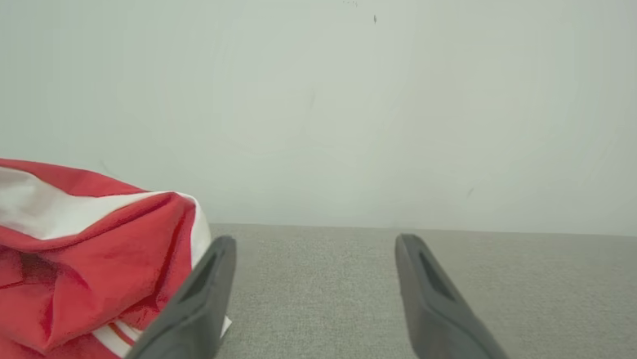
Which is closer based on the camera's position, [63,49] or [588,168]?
[63,49]

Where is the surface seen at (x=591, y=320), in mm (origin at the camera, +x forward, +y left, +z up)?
(322, -233, -119)

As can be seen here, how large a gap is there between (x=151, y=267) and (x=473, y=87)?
1.778 ft

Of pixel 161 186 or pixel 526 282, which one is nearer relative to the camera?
pixel 526 282

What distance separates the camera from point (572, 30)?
1.971 ft

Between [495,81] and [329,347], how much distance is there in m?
0.503

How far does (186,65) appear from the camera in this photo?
1.949ft

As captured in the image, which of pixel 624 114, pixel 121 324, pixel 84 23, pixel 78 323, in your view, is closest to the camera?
pixel 78 323

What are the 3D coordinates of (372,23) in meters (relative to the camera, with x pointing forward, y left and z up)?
(0.589, -0.076, 0.216)

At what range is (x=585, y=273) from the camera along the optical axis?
400 millimetres

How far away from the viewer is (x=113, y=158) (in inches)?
24.62

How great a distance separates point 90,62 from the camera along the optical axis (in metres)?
0.587

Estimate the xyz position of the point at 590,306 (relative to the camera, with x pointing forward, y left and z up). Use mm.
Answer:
(343, -245, -113)

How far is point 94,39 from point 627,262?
0.742m

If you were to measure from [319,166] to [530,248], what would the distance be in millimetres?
323

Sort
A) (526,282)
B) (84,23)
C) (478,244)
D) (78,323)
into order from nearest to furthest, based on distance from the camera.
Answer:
(78,323) → (526,282) → (478,244) → (84,23)

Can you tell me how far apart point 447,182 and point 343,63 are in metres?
0.252

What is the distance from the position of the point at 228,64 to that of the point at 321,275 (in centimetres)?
36.8

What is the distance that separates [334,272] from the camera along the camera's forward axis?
0.374 meters

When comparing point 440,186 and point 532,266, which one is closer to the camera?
point 532,266

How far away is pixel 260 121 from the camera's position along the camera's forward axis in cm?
61.9

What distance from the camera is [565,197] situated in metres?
0.674

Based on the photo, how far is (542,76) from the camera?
617 millimetres
